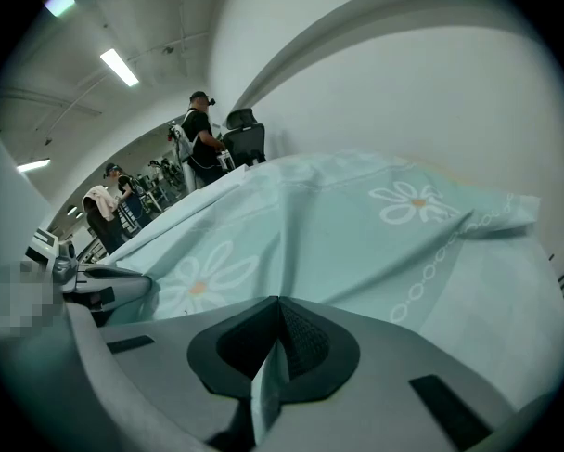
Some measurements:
Q: Between the spot at pixel (346, 142) and the spot at pixel (163, 153), which is at greater depth? Tell me briefly.
A: The spot at pixel (163, 153), I'd say.
Q: how about the spot at pixel (289, 181), is it farther than 8 inches from the camera
Write 1 for yes and 0 for no.
A: 1
Q: Estimate the depth separation of the spot at pixel (256, 110) relative to the spot at pixel (224, 142). Tell me briefly.
A: Something like 14.1 inches.
Q: Compute the depth difference, the spot at pixel (370, 135) minus the spot at pixel (186, 200). Tell me briefly.
A: Approximately 8.7 inches.
